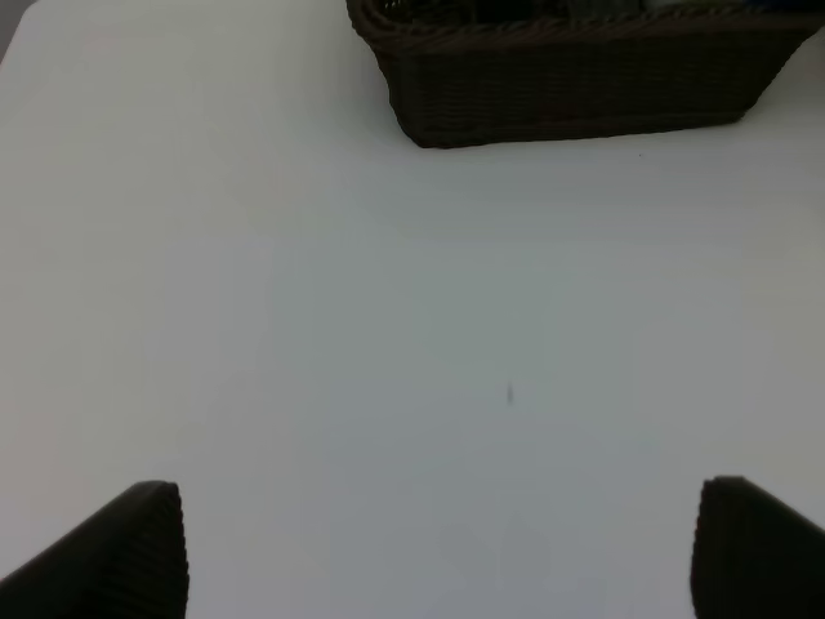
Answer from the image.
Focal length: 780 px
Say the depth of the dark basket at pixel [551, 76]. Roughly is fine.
47 centimetres
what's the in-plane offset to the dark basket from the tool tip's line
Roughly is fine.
right: 8 centimetres / up: 2 centimetres
